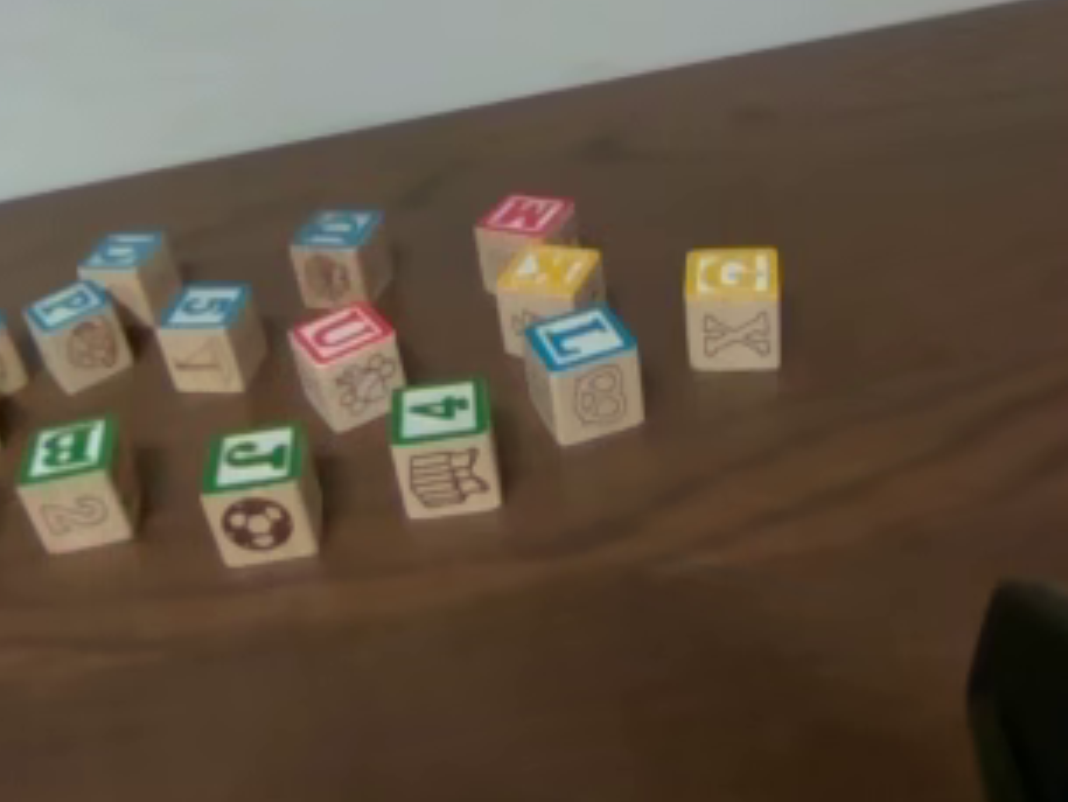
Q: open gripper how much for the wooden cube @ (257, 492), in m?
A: around 0.033 metres
